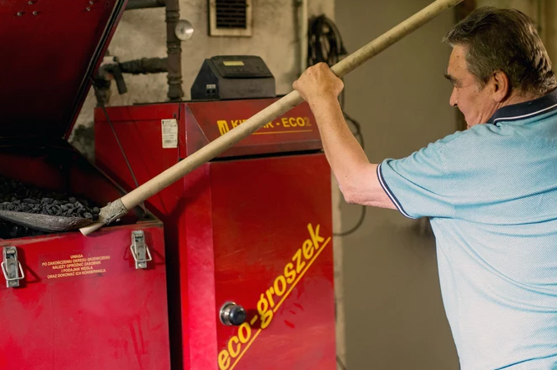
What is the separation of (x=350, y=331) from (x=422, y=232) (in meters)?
0.60

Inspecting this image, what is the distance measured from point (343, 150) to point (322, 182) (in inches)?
30.8

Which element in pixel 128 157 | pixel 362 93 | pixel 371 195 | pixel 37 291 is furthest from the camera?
pixel 362 93

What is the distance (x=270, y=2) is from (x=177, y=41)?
78 centimetres

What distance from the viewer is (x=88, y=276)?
2.12 meters

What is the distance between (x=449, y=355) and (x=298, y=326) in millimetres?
1920

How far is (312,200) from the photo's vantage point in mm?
2442

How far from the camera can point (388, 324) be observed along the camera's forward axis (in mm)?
3904

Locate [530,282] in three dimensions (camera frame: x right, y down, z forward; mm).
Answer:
(473, 183, 1567)

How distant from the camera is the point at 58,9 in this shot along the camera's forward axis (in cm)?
218

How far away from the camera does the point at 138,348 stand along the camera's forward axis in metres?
2.22

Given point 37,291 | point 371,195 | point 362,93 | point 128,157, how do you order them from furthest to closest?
point 362,93 → point 128,157 → point 37,291 → point 371,195

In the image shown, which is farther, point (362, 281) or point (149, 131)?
point (362, 281)

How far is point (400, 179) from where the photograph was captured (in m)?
1.62

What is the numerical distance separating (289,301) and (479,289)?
866 mm

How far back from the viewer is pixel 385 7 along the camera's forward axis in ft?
12.4

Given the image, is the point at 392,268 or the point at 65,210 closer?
the point at 65,210

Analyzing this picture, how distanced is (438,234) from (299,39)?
183cm

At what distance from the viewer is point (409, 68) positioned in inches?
154

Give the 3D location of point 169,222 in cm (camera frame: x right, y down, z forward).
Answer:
(-32, 11, 241)

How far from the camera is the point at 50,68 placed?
2388mm

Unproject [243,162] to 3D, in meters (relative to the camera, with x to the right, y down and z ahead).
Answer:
(-0.10, -0.06, 2.30)

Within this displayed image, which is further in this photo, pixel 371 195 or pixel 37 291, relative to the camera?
pixel 37 291
